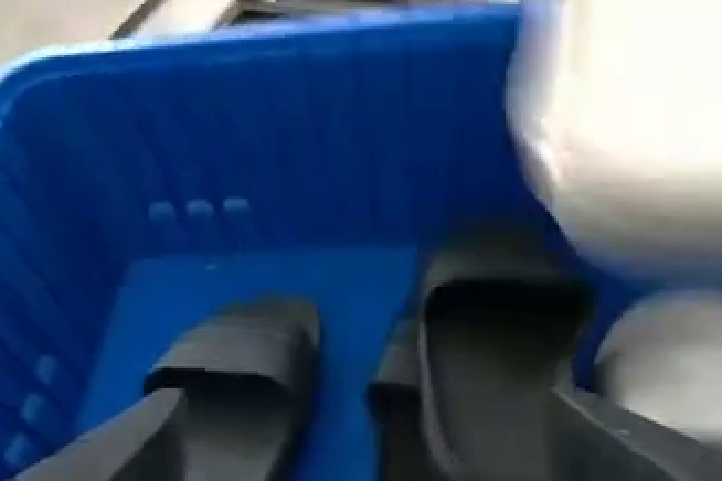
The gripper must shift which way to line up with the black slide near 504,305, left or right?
right
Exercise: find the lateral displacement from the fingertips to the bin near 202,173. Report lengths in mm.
left: 89 millimetres
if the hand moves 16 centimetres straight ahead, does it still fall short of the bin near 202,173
yes
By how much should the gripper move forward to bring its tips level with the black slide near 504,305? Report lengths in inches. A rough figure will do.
11 inches
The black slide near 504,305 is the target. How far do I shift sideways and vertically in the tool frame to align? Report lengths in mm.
right: 92 millimetres and down: 81 millimetres
